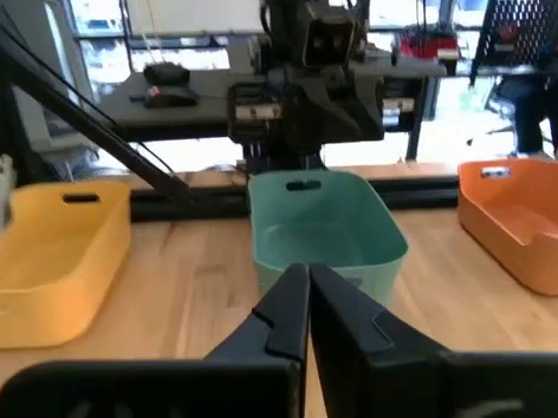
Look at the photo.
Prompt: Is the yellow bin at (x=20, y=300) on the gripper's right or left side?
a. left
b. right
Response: a.

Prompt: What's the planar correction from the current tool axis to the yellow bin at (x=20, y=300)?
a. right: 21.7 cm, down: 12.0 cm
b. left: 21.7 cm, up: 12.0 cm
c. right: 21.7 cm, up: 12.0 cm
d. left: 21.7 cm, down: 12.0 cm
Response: d.

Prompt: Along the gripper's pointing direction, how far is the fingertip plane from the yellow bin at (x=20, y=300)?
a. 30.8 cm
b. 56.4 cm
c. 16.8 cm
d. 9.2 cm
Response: c.

